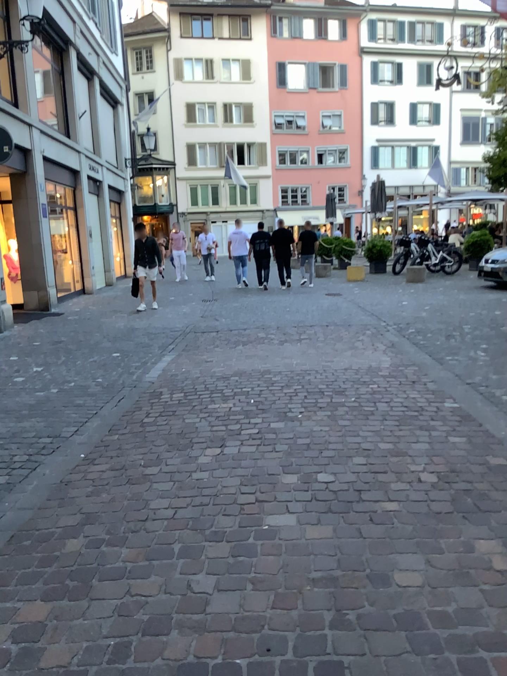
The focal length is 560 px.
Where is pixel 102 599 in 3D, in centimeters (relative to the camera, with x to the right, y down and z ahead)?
(-54, 98, 204)

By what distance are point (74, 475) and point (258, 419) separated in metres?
1.35

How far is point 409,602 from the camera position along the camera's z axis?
191cm

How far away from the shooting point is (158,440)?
12.3 ft

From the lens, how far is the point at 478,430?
3.62 meters

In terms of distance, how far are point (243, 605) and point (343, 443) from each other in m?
1.64

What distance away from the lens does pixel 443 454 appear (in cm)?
322

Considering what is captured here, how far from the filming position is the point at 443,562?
2137mm

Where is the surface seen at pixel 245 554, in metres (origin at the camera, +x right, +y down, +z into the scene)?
(-0.03, 0.91, 2.26)

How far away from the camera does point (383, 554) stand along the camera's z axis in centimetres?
220

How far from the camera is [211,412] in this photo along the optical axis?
14.1ft

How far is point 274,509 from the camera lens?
8.64ft

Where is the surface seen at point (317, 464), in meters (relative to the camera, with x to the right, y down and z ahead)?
(0.36, 0.75, 3.15)

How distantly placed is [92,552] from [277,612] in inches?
35.2

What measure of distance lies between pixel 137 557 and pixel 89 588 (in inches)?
9.5

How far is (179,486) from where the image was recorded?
9.80 ft
